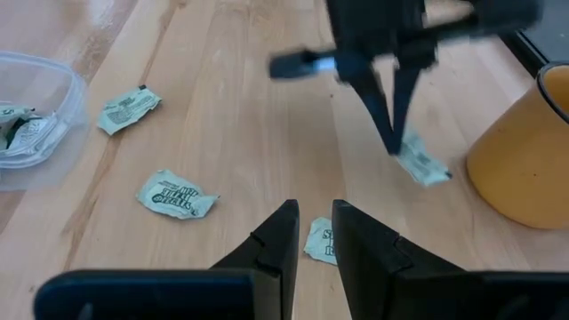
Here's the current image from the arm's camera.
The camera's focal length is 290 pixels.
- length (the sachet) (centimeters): 4.1
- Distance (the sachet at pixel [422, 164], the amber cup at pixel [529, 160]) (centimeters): 7.4
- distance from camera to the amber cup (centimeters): 20.8
